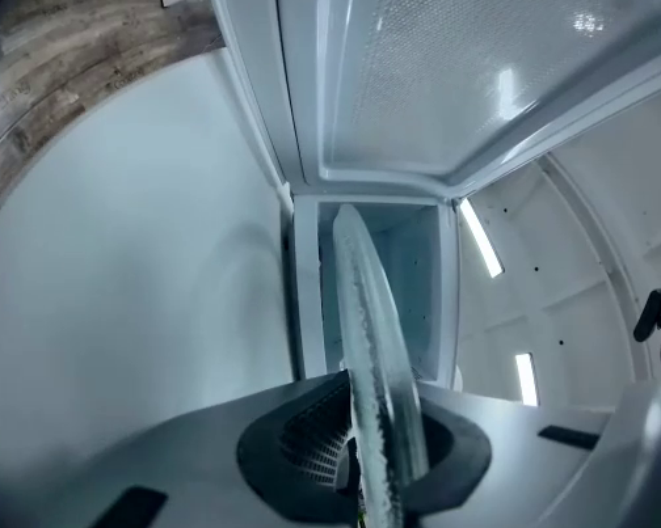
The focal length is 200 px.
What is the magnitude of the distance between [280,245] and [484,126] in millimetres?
256

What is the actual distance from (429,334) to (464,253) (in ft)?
13.419

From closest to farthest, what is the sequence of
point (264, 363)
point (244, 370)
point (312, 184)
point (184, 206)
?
1. point (184, 206)
2. point (244, 370)
3. point (264, 363)
4. point (312, 184)

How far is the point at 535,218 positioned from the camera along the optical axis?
1921mm

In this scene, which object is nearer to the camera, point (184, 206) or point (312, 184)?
point (184, 206)

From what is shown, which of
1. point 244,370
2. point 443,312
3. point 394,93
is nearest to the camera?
point 394,93

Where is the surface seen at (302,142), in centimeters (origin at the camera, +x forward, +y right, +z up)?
(14.5, -2.4, 9.7)

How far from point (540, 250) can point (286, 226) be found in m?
3.389

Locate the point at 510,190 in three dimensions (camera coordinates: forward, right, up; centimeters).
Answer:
(231.5, 285.6, 125.0)

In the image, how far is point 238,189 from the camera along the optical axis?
13.3 cm

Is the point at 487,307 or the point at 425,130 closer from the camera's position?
the point at 425,130

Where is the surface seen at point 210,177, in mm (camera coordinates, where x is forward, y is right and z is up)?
(96, -65, 46)

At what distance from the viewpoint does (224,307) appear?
11.6 centimetres

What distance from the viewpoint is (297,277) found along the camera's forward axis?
249 mm

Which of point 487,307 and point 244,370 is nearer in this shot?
point 244,370

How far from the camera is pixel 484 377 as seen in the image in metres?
2.616

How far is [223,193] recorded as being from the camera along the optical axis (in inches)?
4.45

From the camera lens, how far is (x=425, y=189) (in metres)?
0.222

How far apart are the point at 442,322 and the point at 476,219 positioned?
2949mm

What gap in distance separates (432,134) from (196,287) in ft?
0.650

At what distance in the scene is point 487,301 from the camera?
2.820m

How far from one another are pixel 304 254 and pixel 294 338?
121 millimetres

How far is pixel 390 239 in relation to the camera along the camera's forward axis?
1.579 ft
